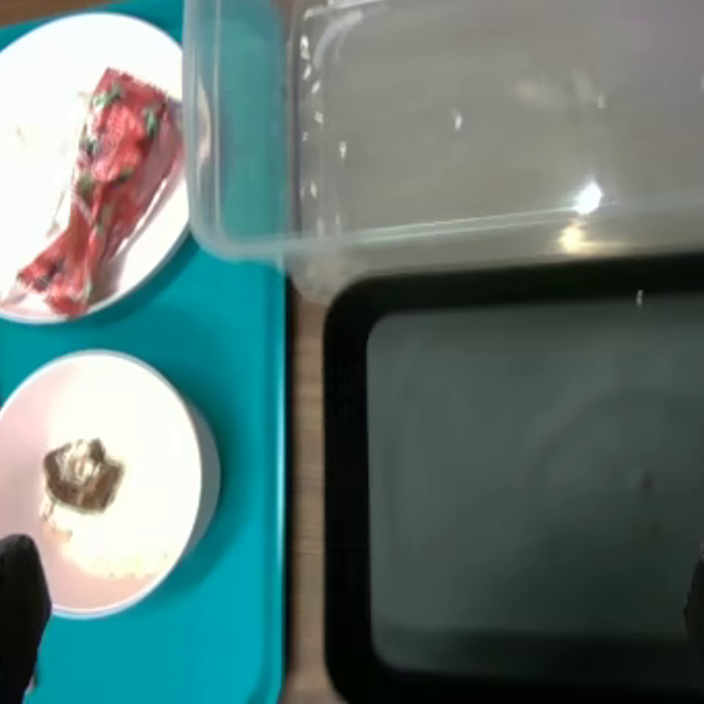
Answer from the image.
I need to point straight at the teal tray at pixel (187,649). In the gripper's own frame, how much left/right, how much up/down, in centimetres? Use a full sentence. The sideways and vertical offset from the gripper's axis to the teal tray at pixel (187,649) is 8.9 cm to the left and 21.4 cm down.
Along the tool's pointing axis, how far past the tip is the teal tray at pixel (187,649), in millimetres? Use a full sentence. The axial distance from the jaws to the teal tray at pixel (187,649) is 166 mm.
